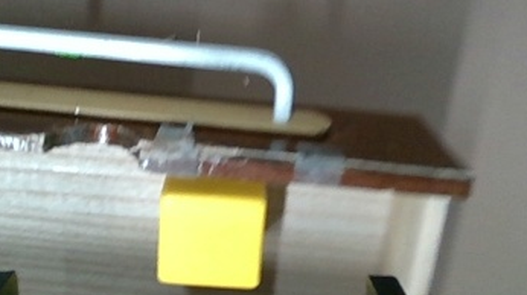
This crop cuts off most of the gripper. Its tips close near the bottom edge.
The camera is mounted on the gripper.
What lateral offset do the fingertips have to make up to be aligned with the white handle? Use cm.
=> left: 1.5
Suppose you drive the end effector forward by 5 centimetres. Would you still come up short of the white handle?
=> Yes
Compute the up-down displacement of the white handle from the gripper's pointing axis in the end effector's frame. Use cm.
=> up: 5.7
